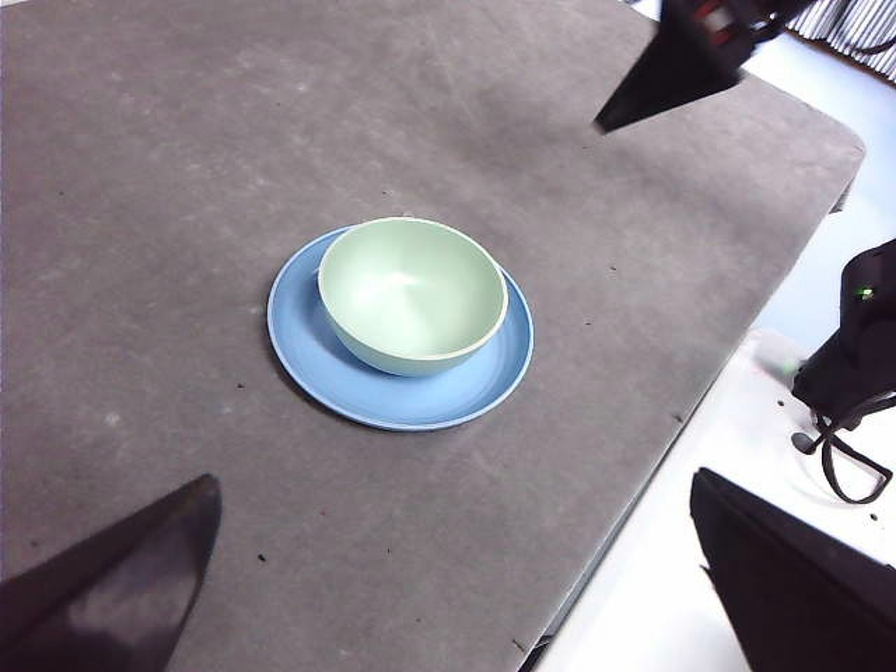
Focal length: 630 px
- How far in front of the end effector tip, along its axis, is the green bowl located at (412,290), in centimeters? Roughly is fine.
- 40 centimeters ahead.
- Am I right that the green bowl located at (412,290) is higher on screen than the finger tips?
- Yes.
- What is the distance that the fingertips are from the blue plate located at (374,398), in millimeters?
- It's 336 millimeters.
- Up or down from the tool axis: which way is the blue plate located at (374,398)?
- You'd move down.
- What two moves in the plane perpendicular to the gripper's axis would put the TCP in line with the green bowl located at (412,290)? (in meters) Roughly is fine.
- It's 0.04 meters to the left and 0.08 meters down in the gripper's frame.
